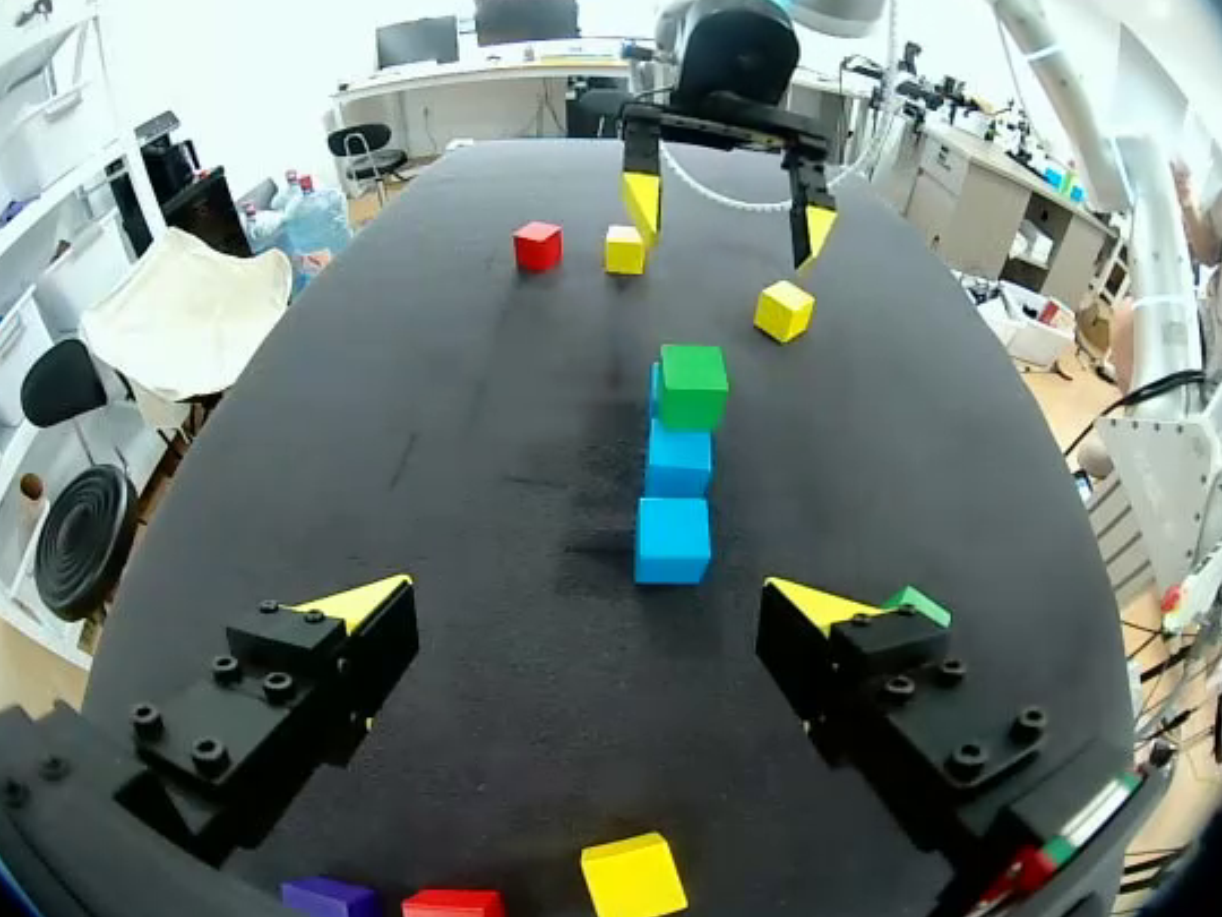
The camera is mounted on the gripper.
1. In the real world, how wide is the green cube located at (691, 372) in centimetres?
Around 3 centimeters across.
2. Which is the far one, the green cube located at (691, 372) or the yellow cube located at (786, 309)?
The yellow cube sits farther back.
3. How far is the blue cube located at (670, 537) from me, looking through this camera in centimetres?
About 20 centimeters.
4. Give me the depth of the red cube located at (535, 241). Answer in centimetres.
Close to 37 centimeters.
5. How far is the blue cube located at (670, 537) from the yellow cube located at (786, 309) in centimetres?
Estimated: 20 centimeters.
